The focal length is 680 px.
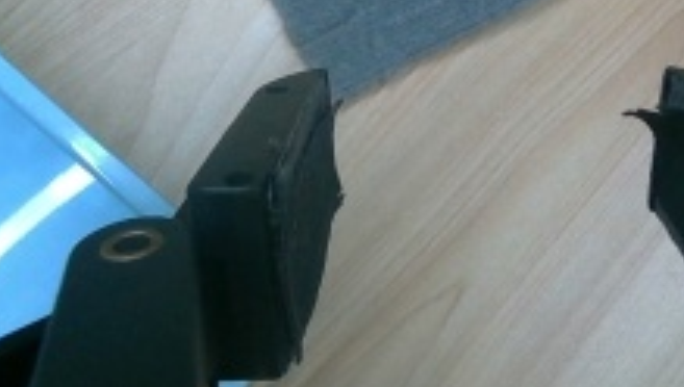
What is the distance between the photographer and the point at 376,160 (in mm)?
226

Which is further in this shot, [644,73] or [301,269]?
[644,73]

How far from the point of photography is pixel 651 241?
217 millimetres

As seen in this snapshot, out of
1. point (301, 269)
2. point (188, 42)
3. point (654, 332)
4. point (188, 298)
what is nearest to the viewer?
point (188, 298)

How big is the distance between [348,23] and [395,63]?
0.021 metres

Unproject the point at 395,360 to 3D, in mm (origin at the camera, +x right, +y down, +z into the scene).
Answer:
(17, 52, 216)

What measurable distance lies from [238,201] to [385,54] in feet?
0.506

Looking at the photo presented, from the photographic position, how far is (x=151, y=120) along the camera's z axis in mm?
233

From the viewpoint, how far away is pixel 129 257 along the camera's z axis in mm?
78

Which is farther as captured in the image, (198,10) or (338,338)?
(198,10)

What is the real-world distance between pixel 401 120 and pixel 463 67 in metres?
0.029

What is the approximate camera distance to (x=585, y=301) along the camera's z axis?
0.215m

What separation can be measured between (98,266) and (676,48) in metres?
0.217

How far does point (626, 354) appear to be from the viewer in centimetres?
21.2

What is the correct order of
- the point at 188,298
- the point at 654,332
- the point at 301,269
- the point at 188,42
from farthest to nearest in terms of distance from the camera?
the point at 188,42, the point at 654,332, the point at 301,269, the point at 188,298

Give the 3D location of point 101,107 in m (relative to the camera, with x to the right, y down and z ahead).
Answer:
(-0.077, -0.029, 0.235)

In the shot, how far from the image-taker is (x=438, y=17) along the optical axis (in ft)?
0.739

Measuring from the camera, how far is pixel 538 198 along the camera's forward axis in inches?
8.71

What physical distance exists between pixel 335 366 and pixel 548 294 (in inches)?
2.79

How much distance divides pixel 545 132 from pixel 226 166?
0.162 meters

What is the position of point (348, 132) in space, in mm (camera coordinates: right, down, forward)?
(3, -21, 228)

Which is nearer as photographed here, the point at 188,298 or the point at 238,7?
the point at 188,298

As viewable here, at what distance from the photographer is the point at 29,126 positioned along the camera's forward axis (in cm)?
23.3
